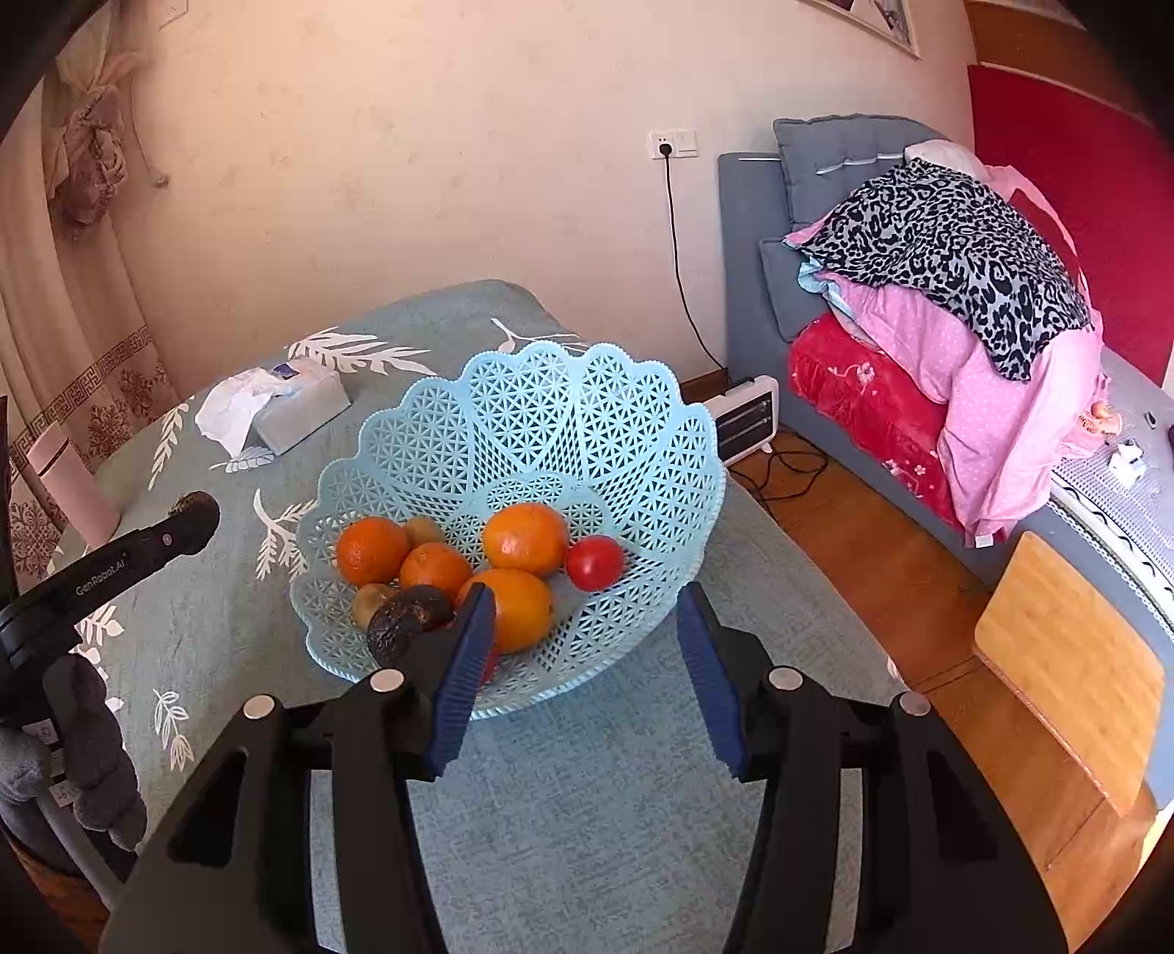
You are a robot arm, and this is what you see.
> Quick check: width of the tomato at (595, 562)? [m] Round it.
Looks like 0.03 meters.
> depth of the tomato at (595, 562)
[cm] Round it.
Roughly 20 centimeters from the viewpoint.
